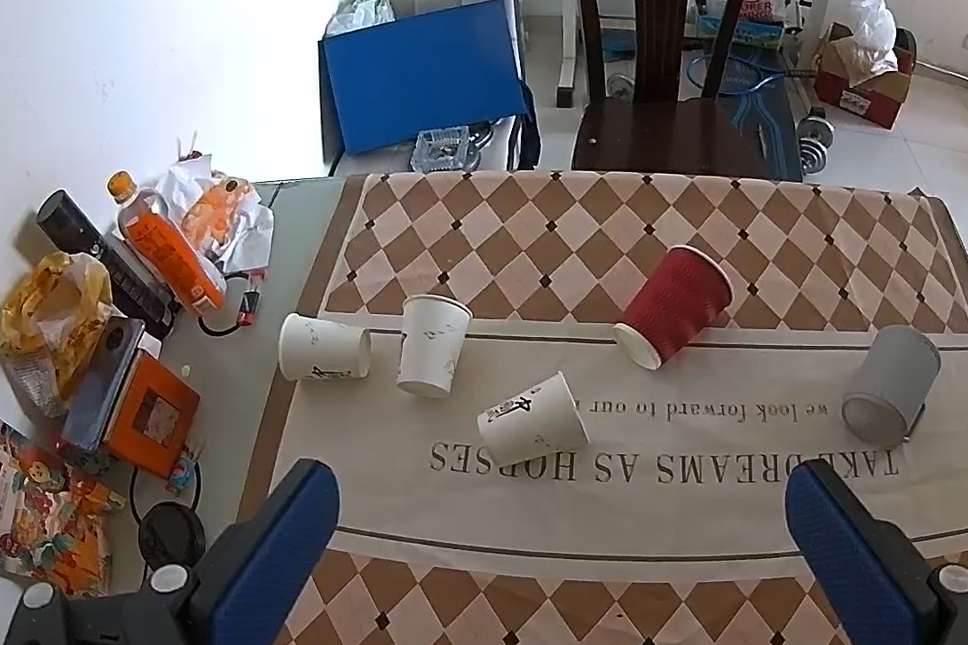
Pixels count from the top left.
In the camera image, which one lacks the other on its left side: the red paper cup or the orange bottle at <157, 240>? The orange bottle
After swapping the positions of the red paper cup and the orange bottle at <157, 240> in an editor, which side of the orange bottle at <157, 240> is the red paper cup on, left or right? Left
